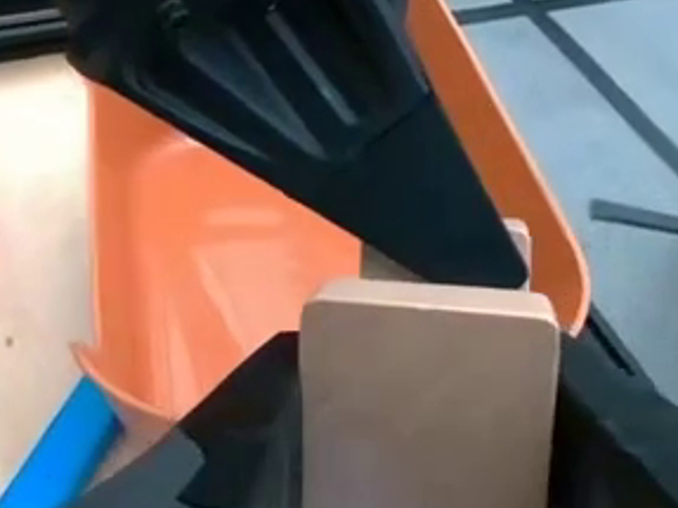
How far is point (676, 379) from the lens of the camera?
139.4cm

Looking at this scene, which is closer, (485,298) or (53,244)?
(485,298)

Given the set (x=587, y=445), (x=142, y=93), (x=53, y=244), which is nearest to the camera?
(x=587, y=445)

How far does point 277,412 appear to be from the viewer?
0.079 meters

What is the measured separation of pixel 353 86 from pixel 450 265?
34mm

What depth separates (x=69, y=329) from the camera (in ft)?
1.252

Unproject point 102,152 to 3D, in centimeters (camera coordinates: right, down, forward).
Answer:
(-12.3, -5.3, 39.9)

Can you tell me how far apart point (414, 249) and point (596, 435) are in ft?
0.184

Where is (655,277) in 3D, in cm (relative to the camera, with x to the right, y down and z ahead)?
(64.2, 4.7, 154.3)

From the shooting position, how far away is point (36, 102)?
482 millimetres

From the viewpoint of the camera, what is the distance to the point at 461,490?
0.293 ft

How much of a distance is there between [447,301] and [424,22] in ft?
1.145

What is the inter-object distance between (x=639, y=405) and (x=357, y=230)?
0.059 m

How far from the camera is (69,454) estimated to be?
1.069 ft

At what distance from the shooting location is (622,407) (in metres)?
0.080

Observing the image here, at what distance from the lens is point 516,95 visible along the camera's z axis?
1.877m

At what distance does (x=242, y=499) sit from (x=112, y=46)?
7.6 centimetres

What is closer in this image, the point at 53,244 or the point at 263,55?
the point at 263,55

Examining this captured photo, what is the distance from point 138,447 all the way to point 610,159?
1.610m

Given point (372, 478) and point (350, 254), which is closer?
point (372, 478)

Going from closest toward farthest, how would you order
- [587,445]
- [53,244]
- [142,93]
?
[587,445], [142,93], [53,244]

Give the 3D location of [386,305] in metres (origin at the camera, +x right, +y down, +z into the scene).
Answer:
(0.005, 0.006, 0.087)

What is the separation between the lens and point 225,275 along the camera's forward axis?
1.319 ft
